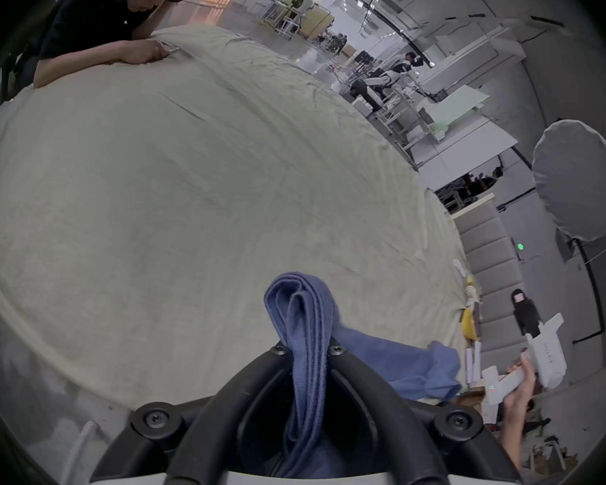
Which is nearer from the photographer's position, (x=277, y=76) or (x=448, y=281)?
(x=277, y=76)

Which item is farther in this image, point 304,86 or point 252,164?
point 304,86

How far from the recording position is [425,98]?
393.5cm

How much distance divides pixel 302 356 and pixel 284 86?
2.234ft

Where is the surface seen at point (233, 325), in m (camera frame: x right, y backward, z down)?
(-0.073, -0.196, 0.086)

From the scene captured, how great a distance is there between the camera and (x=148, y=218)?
180 mm

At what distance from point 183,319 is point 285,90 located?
24.61 inches

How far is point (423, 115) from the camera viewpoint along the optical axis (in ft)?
9.284

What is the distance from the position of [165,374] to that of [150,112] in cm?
35.1

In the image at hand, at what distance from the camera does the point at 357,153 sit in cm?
57.8

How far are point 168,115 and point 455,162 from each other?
3.563 metres

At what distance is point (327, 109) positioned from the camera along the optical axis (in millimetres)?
613

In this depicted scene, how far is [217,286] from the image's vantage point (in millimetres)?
202

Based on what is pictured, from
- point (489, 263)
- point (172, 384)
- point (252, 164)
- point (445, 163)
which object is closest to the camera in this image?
point (172, 384)

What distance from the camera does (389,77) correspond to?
2694mm

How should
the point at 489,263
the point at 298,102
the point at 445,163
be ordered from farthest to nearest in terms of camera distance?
the point at 445,163 > the point at 489,263 > the point at 298,102

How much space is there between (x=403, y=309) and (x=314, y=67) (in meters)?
4.362

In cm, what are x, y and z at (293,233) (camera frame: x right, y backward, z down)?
(-1.4, -29.2, -1.2)

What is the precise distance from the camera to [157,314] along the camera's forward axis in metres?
0.154

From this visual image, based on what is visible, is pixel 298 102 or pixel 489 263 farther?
pixel 489 263

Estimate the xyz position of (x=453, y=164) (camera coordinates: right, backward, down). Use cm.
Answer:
(233.6, -247.9, -123.8)

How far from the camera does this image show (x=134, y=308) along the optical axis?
0.143 meters

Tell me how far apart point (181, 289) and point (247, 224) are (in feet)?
0.373
